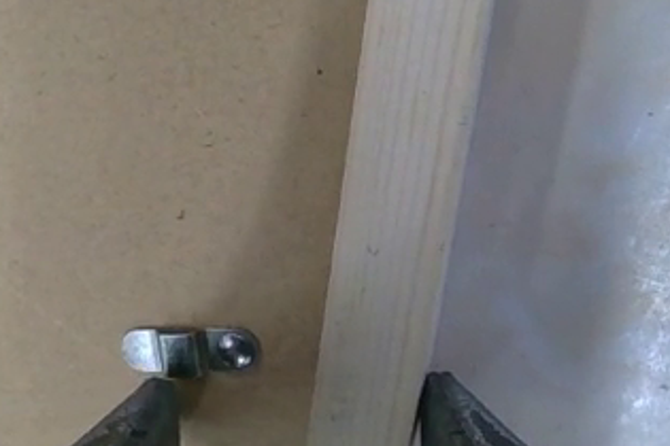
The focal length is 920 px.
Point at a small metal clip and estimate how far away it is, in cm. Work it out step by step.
Location: (190, 351)
Opposite edges: (122, 353), (258, 353)
Span in pixels = 258 - 122 = 136 px
Actual span ≈ 2.3 cm
Depth = focal length * actual span / span in pixels = 920 * 2.3 / 136 = 15.6 cm
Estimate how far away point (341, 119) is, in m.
0.14
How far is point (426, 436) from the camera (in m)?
0.13
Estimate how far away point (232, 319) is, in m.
0.15
